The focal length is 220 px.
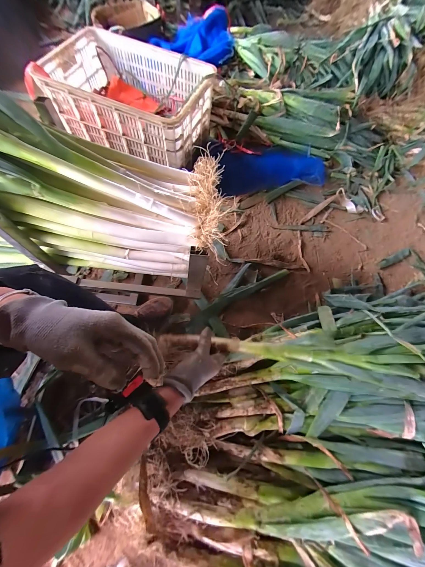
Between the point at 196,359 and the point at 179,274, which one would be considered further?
the point at 179,274

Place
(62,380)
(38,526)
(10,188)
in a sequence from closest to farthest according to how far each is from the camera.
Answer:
1. (38,526)
2. (10,188)
3. (62,380)

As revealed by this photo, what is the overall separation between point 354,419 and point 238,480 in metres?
0.30

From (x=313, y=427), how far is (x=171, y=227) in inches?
21.82

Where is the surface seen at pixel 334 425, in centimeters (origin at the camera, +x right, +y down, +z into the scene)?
(29.0, 33.6, 51.9)

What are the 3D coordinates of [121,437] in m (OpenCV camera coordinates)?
(-0.127, 0.214, 0.305)

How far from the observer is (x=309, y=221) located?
0.89m

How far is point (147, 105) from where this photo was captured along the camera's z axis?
0.91 m

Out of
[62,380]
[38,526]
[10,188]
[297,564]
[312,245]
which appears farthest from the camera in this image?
[312,245]

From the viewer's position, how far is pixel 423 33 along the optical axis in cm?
106.5

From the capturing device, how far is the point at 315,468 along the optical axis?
49.2 centimetres

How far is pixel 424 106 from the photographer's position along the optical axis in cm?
106.6

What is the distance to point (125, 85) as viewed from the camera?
92.4 centimetres

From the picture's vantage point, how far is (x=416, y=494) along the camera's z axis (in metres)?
0.44

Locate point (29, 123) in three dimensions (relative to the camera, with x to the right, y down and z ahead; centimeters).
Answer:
(-33.1, -29.1, 39.7)

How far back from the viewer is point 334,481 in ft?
1.54

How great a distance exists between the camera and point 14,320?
0.20 meters

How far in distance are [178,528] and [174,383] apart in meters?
0.34

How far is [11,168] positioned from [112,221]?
16.7 centimetres

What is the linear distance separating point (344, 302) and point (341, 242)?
1.057 feet

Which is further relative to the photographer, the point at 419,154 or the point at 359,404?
the point at 419,154

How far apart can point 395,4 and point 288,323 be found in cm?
176.5

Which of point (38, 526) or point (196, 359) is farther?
point (196, 359)
